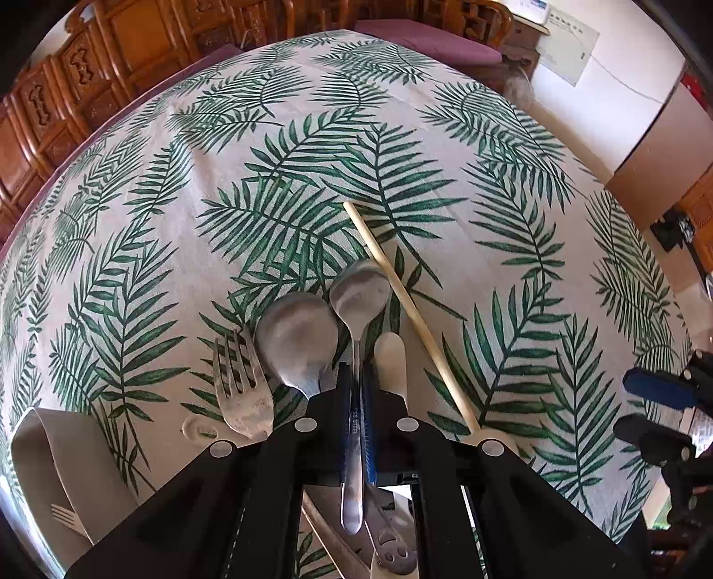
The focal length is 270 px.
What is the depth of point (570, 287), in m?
0.15
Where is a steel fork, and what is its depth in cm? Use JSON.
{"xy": [241, 392], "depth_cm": 11.1}
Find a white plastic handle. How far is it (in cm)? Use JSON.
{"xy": [391, 361], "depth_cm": 12.3}
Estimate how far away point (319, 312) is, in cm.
13.2
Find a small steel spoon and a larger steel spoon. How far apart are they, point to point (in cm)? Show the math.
Small steel spoon: at (359, 292), depth ≈ 13.5 cm
Larger steel spoon: at (297, 336), depth ≈ 12.5 cm
Offset across the image ≈ 3.6 cm
Depth offset = 13.5 − 12.5 = 1.0 cm
Straight-line distance = √(offset across the image² + depth offset²) = √(3.6² + 1.0²) = 3.7 cm
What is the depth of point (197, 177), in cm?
17.6
